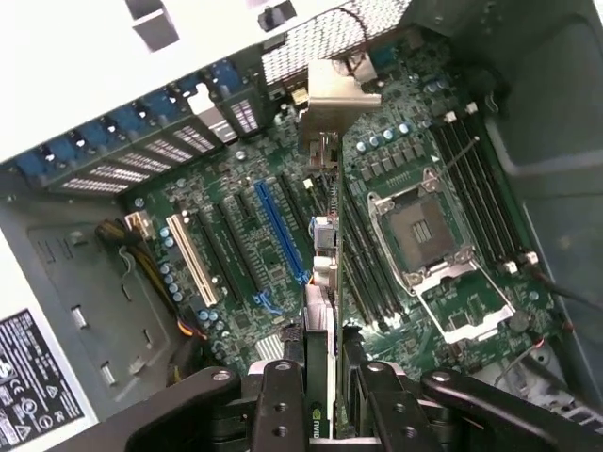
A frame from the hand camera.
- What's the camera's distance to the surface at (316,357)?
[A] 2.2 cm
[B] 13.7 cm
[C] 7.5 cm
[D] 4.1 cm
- B
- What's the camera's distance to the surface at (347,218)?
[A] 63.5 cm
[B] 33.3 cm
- B
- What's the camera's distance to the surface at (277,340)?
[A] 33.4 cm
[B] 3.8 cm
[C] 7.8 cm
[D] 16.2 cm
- A
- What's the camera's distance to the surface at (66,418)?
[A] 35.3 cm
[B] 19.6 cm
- B
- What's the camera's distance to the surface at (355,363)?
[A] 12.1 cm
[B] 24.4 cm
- A
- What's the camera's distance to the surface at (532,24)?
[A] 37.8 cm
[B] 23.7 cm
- B
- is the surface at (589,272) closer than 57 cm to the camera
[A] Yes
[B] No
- A
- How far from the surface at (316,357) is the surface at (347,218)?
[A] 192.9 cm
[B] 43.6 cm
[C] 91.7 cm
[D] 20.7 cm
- D
